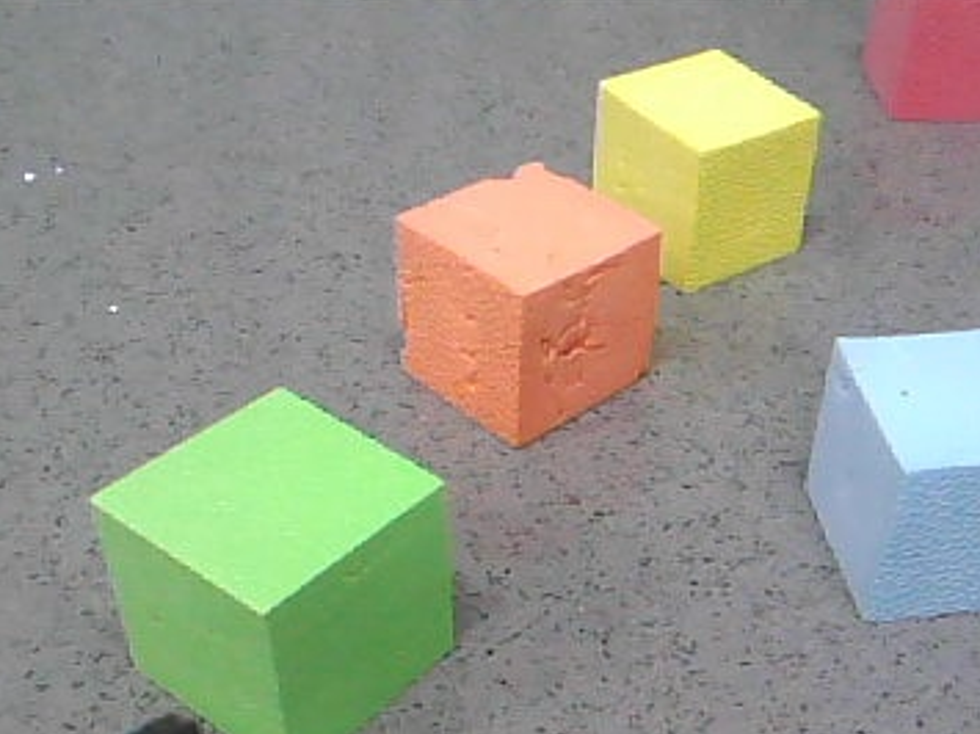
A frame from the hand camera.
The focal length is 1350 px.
For the green cube @ (277, 550), is its width over 21 cm? Answer yes or no.
No

As seen in the photo, which lies farther from the camera: the red cube @ (959, 4) or the green cube @ (277, 550)? Use a full sentence.
In this photo, of the red cube @ (959, 4) and the green cube @ (277, 550), the more distant one is the red cube.

